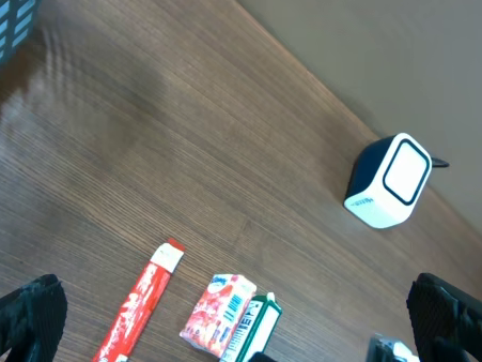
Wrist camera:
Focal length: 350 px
[request] Would the white barcode scanner need a longer hook than the long red packet @ 142,299 to pull it in to the camera?
[reply] Yes.
[request] Is more or less of the long red packet @ 142,299 found on the photo's right half than on its left half?
[reply] Less.
[request] Once the picture is given a quarter turn to the left, is the white barcode scanner positioned lower or higher than the long red packet @ 142,299?
[reply] Higher.
[request] Using top-left origin pixel coordinates, which of the white barcode scanner or the long red packet @ 142,299 has the minimum vertical coordinate?
[reply] The white barcode scanner.
